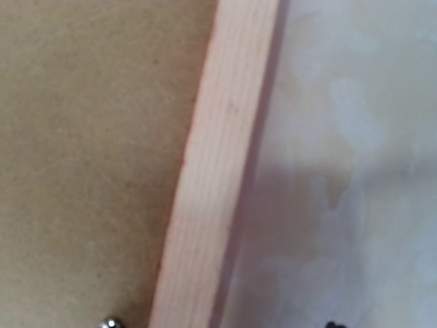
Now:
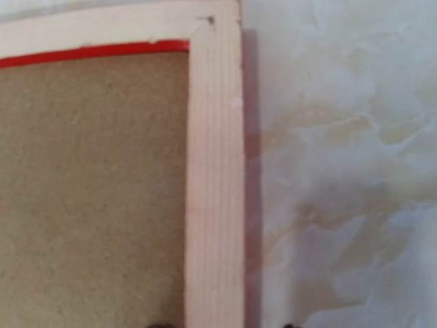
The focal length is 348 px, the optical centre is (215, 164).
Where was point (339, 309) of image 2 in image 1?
out of view
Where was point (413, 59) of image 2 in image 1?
out of view
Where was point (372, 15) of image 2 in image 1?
out of view
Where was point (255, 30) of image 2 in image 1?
out of view
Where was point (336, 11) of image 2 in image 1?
out of view
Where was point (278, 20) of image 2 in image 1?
out of view
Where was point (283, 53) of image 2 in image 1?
out of view
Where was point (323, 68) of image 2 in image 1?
out of view
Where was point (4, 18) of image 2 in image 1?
out of view
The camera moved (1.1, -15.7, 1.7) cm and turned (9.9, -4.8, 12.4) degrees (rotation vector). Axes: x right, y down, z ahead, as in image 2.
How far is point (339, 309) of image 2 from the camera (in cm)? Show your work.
In image 1: out of view, so can't triangulate
Depth ≈ 10.5 cm
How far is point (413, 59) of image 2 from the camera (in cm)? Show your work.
In image 1: out of view, so can't triangulate
Depth ≈ 11.8 cm
